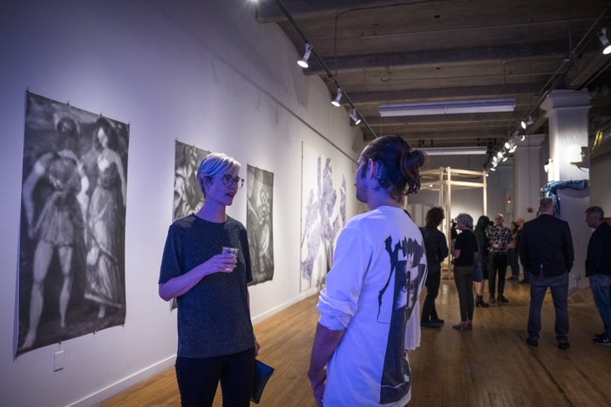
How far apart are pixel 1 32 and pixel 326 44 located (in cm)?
677

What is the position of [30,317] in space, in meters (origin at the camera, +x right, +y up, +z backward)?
(-1.78, -0.74, -3.08)

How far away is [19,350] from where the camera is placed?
3000 millimetres

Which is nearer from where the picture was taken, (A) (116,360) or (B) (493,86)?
(A) (116,360)

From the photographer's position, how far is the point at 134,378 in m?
4.12

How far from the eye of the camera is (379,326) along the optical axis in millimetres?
1288

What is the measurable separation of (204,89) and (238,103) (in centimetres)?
90

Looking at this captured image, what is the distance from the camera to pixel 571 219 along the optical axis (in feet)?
33.1

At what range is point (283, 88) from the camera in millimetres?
8219

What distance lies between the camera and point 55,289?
327 cm

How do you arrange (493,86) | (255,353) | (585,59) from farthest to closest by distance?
(493,86)
(585,59)
(255,353)

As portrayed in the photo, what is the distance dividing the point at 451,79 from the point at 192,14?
7.41m

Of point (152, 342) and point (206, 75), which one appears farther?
point (206, 75)

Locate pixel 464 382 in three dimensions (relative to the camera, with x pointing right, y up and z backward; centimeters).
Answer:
(146, -165, -436)

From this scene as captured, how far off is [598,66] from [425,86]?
3.71 m

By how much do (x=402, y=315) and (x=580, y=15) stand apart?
8142 mm

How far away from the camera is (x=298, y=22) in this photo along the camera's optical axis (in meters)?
8.07

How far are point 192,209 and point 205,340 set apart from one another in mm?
3487

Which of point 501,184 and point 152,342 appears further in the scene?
point 501,184

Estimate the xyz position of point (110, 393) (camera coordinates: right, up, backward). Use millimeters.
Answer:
(-1568, -1527, -3814)

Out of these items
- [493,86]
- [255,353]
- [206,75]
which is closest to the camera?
[255,353]

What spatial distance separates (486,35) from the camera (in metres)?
8.42

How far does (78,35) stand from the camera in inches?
139
